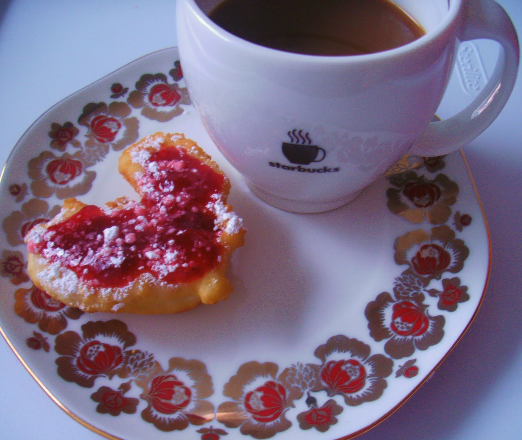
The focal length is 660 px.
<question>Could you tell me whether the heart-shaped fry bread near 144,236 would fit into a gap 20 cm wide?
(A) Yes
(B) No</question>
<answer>(A)</answer>
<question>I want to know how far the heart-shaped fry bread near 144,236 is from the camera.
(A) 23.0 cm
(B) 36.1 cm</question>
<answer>(A)</answer>
